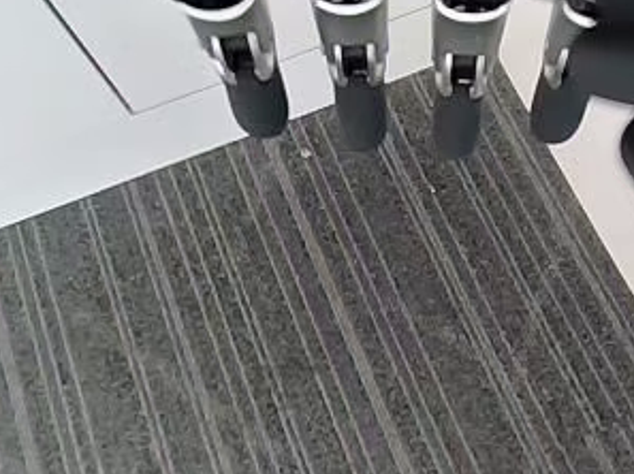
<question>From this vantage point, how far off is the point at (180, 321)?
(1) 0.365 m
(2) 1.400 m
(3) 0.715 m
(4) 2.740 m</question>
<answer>3</answer>
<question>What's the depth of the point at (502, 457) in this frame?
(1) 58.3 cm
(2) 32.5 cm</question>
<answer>1</answer>
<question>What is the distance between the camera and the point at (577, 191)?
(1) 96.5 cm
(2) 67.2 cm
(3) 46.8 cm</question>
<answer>2</answer>
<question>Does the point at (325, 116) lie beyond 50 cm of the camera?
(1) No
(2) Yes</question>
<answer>2</answer>
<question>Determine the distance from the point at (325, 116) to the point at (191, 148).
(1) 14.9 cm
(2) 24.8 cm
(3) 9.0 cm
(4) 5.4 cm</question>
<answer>1</answer>
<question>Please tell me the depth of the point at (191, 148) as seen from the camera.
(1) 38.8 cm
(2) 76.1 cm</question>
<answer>2</answer>
